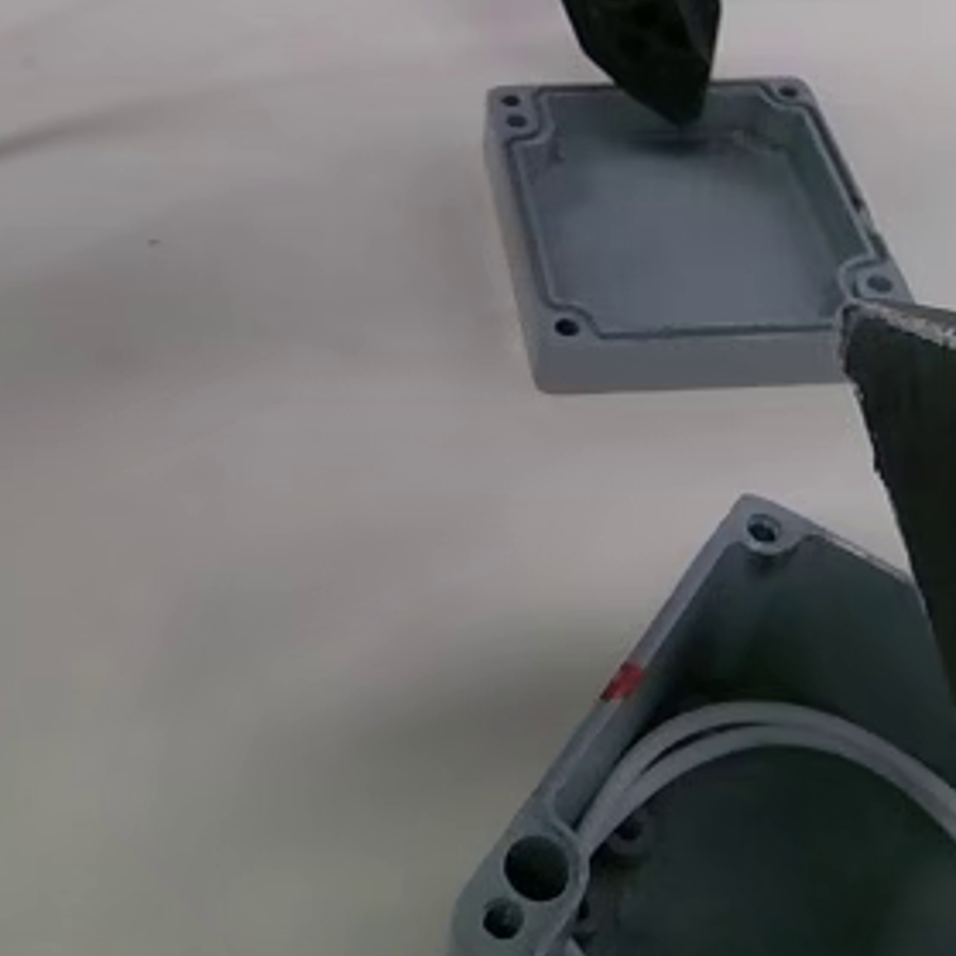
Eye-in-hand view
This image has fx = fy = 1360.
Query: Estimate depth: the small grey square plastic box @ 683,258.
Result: 25.8 centimeters
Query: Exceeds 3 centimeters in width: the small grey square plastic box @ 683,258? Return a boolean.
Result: true
